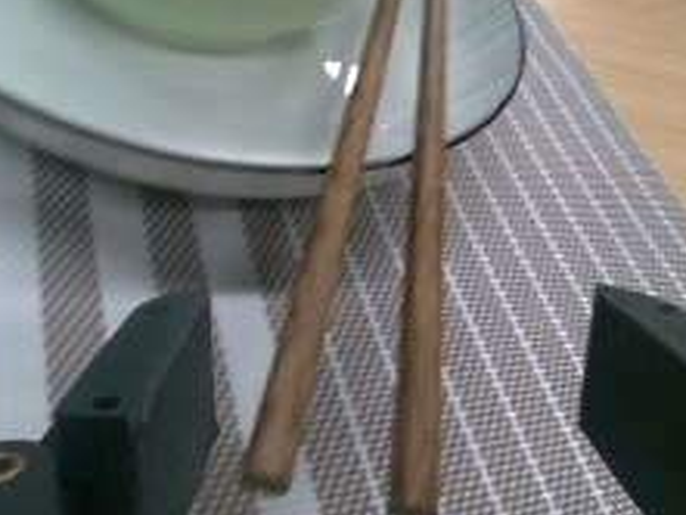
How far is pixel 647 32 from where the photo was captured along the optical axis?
12.08 inches

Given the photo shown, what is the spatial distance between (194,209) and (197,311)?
75mm

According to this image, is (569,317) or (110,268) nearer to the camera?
(110,268)

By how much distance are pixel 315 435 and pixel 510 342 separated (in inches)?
2.30

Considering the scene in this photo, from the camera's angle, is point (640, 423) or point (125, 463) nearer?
point (125, 463)

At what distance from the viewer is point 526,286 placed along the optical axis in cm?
17.9

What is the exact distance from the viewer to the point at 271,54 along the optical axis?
0.193 meters

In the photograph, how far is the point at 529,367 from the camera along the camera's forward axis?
16.2cm

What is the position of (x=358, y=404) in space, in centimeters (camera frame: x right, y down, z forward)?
(0.3, 3.1, 14.0)

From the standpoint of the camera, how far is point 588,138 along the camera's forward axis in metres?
0.234

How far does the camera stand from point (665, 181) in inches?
9.21

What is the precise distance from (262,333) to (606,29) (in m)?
0.230

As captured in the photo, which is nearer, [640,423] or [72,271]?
[640,423]

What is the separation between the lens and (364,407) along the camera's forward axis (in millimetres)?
140

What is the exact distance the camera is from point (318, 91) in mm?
191

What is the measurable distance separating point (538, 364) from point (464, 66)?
0.301 feet

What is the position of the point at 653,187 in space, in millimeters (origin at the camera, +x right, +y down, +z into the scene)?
(104, -23, 228)

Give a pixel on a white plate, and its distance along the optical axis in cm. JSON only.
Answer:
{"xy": [138, 113], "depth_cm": 16.3}
